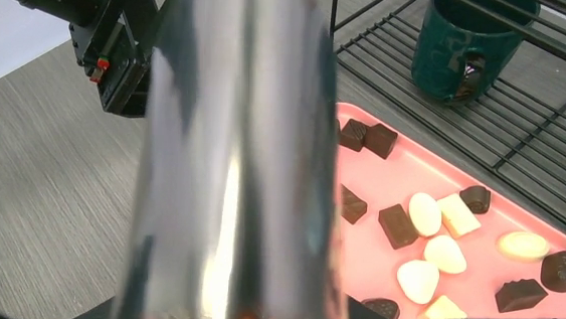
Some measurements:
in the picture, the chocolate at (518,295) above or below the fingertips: below
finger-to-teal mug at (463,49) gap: 31 centimeters
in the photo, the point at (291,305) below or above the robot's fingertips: below
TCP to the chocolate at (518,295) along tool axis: 6 centimeters
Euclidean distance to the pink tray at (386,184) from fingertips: 27 centimeters
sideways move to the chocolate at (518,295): right by 21 centimeters
